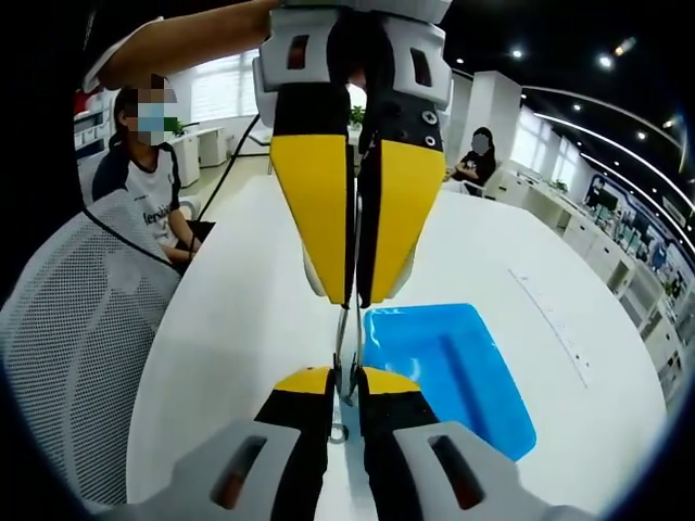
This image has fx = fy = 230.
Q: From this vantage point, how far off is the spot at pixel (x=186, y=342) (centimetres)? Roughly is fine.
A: The spot at pixel (x=186, y=342) sits about 19 centimetres away.
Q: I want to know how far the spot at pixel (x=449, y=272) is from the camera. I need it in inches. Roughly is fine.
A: 14 inches, roughly.
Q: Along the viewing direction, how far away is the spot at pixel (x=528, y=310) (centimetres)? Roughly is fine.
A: That's 29 centimetres.
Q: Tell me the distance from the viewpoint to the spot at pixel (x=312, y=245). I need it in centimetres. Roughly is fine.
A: 6 centimetres, roughly.
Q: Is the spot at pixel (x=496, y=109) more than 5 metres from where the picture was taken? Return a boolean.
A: false
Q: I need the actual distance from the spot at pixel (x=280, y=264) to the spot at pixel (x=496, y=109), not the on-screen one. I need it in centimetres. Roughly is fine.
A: roughly 452 centimetres
